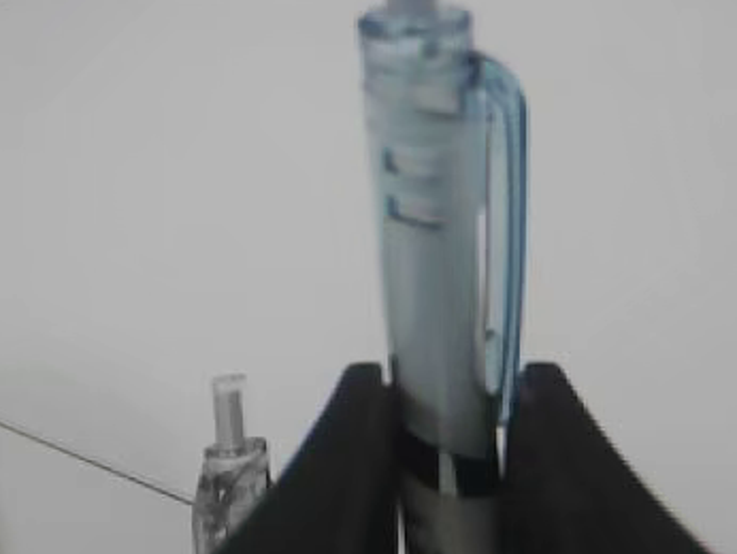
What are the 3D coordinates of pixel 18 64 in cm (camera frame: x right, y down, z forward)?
(-21.6, -13.2, 66.2)

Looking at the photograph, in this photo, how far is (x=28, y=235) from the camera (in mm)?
499

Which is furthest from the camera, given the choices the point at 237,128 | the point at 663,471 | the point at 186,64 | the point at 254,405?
the point at 186,64

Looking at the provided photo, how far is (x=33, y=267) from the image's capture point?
1.562 feet

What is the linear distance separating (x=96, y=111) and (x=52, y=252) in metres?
0.139

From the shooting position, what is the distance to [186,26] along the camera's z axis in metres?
0.689

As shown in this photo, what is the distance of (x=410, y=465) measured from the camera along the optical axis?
0.114 m

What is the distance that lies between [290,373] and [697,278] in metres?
0.168

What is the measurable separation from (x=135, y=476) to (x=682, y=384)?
0.192 m

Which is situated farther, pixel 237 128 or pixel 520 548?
pixel 237 128

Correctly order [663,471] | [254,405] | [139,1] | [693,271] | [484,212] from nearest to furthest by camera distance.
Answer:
[484,212], [663,471], [254,405], [693,271], [139,1]

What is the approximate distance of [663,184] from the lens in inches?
18.89

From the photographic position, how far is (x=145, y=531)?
347 mm

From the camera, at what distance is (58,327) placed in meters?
0.439

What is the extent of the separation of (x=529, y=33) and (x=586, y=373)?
0.313 meters

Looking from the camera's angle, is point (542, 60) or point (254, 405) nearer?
point (254, 405)

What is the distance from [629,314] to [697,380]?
43 millimetres

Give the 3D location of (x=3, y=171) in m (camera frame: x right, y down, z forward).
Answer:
(-0.186, -0.055, 0.552)

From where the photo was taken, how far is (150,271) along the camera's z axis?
18.31 inches

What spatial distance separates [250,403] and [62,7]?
0.456 m

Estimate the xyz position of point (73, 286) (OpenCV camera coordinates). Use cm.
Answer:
(-12.5, 0.3, 46.2)

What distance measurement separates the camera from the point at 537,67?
59.3 centimetres

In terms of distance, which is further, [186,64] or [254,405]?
[186,64]
